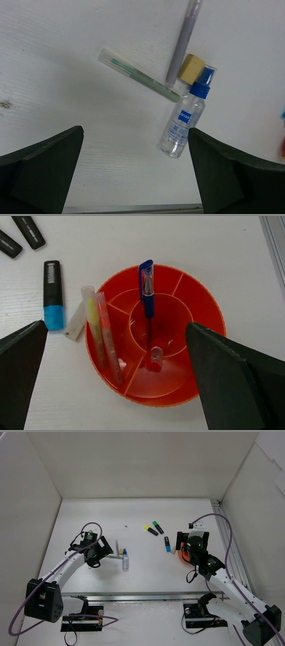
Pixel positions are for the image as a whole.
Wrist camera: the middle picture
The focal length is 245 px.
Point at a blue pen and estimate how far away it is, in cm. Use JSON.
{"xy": [146, 291], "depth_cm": 22.0}
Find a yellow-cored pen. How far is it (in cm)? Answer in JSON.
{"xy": [93, 325], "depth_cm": 24.9}
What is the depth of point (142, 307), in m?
0.240
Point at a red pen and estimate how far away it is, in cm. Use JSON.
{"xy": [109, 346], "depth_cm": 26.4}
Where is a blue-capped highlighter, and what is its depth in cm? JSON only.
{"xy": [53, 303], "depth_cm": 33.6}
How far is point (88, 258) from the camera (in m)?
0.379
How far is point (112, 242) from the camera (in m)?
0.390
